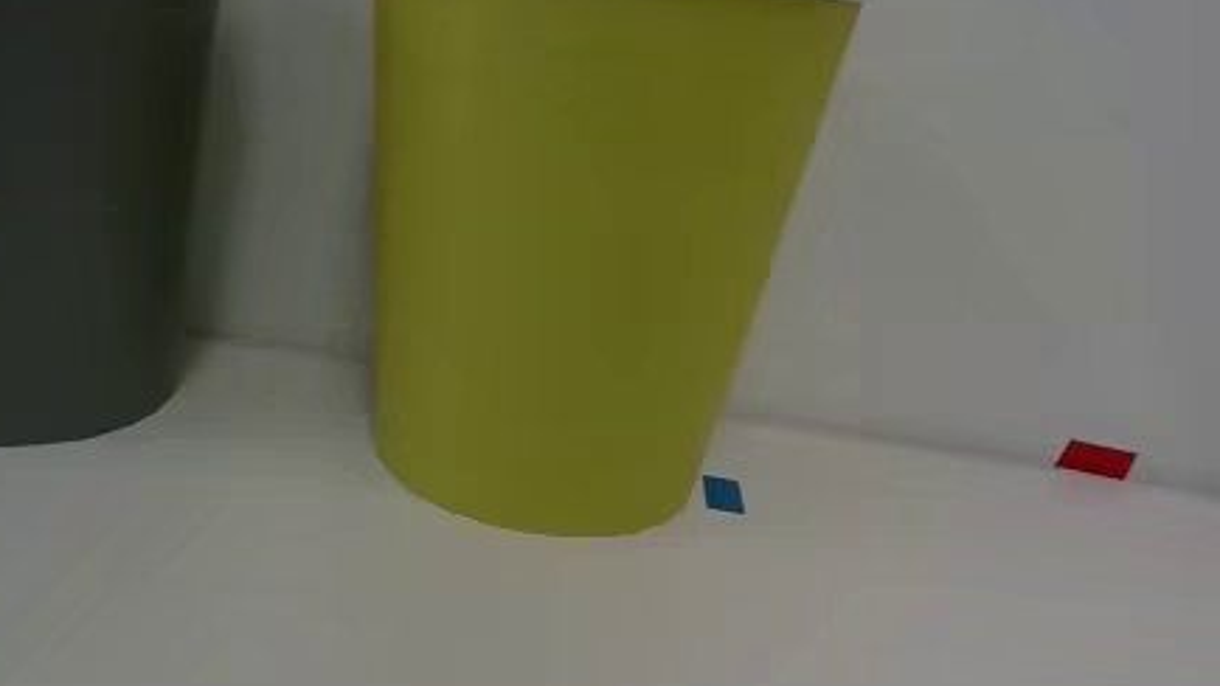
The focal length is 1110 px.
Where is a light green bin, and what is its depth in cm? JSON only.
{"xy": [586, 265], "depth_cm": 41.6}
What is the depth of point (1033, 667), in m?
0.447
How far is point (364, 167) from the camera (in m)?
0.582
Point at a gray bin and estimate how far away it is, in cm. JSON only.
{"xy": [26, 156], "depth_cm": 41.7}
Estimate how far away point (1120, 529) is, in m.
0.590
